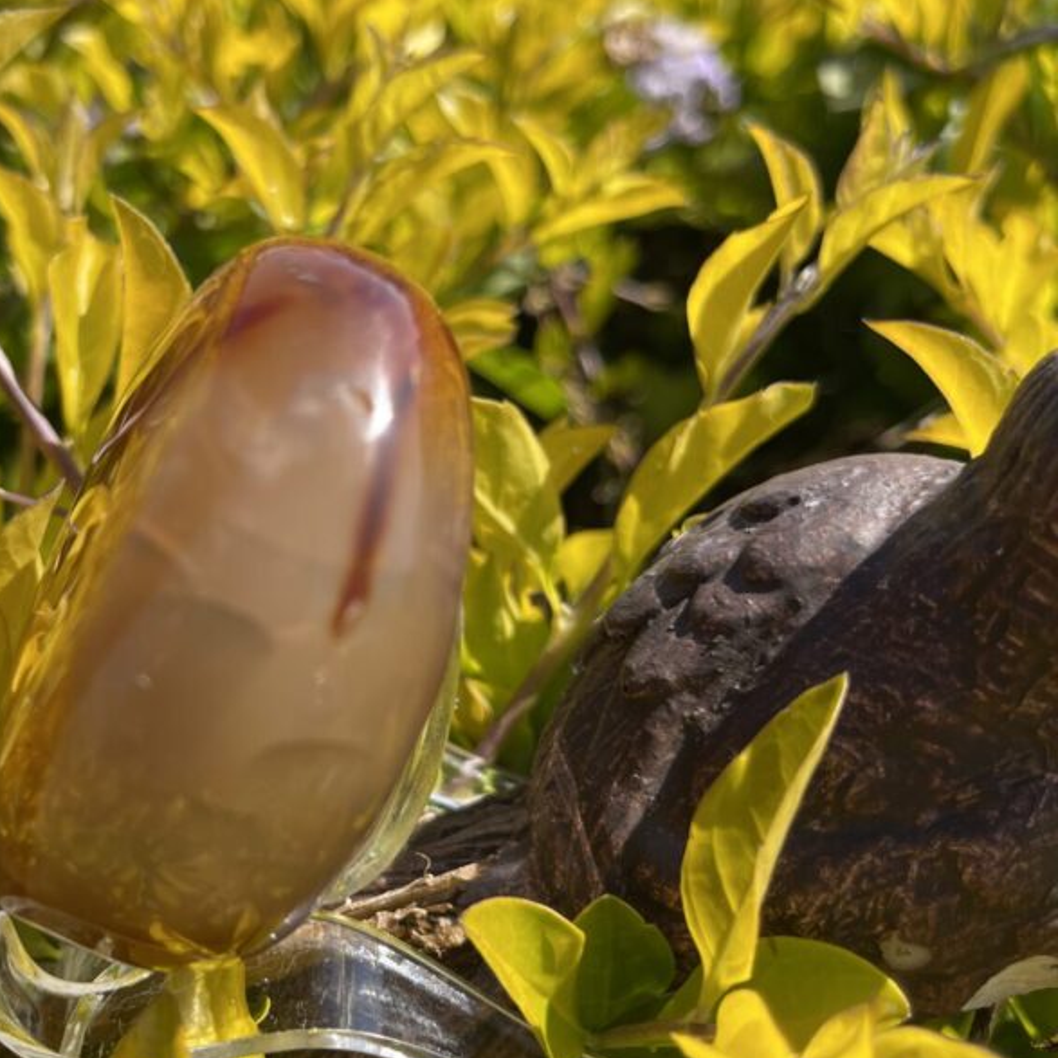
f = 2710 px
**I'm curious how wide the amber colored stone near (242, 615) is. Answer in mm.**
~32 millimetres

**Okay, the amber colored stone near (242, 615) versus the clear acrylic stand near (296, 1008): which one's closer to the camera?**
the amber colored stone

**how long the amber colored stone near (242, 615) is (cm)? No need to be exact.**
~6 centimetres

